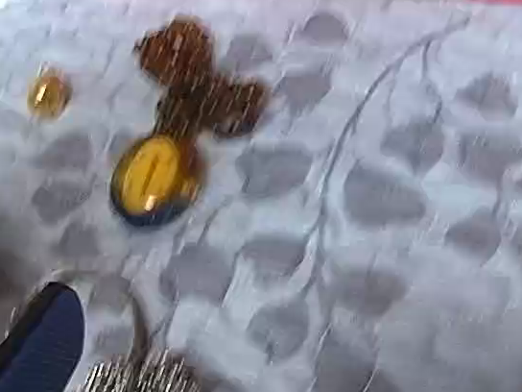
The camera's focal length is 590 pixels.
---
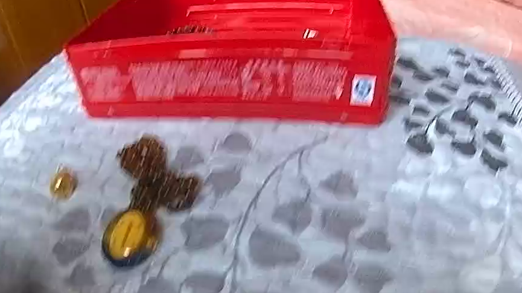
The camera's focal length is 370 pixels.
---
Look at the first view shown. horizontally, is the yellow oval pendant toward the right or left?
left
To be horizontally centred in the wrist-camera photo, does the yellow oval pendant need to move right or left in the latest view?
right
